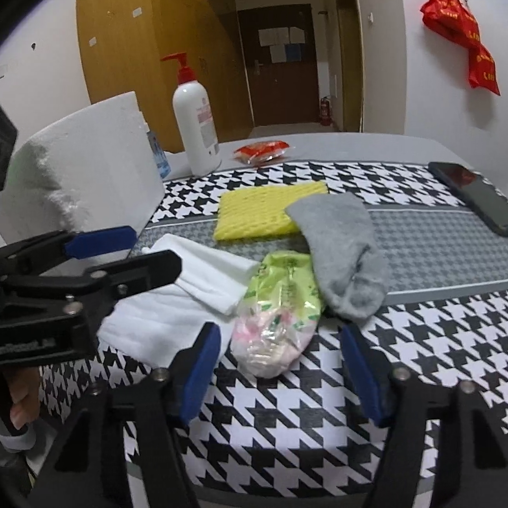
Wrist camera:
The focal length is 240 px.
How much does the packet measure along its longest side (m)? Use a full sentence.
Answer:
The overall length of the packet works out to 0.075 metres.
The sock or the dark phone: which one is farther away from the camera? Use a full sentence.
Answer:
From the camera's viewpoint, the farther of the sock and the dark phone is the dark phone.
